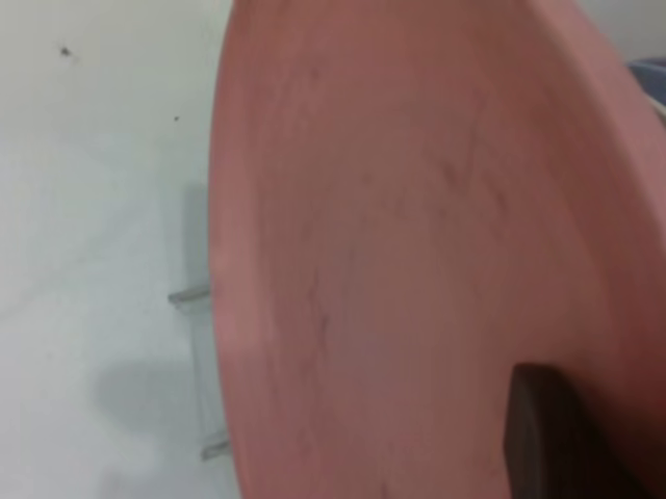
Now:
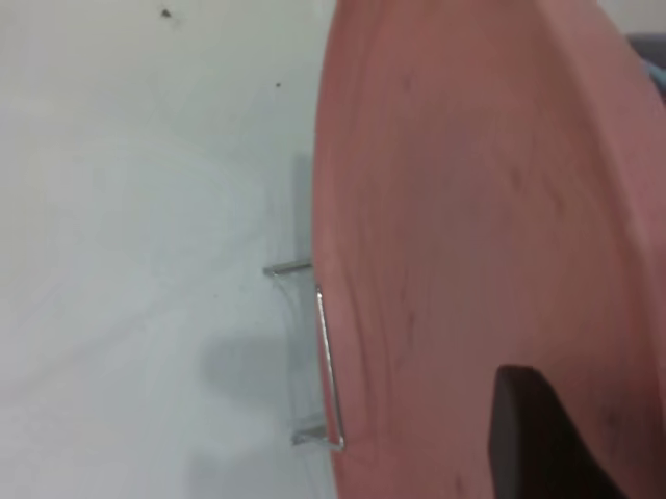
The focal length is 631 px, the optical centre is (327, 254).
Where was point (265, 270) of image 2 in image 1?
[170, 298]
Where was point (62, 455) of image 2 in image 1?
out of view
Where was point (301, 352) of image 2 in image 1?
[206, 374]
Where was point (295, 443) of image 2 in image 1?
[204, 458]
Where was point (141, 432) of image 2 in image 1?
[50, 463]
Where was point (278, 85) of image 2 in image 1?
[174, 119]
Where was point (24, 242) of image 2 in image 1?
out of view
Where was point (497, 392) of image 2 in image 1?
on the gripper
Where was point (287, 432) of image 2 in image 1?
[197, 449]
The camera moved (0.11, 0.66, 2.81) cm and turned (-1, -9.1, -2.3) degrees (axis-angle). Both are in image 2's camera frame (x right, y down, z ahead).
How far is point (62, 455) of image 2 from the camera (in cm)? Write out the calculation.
In image 1: out of view, so can't triangulate
Depth ≈ 30.0 cm
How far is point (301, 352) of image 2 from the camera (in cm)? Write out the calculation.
In image 1: (206, 374)
Lens distortion: small
Without the rotation = (206, 374) rotated by (1, 9.1, 2.3) degrees = (303, 358)
Parallax in y = 358 − 352 = 6 px, too small to triangulate
Depth ≈ 32.8 cm
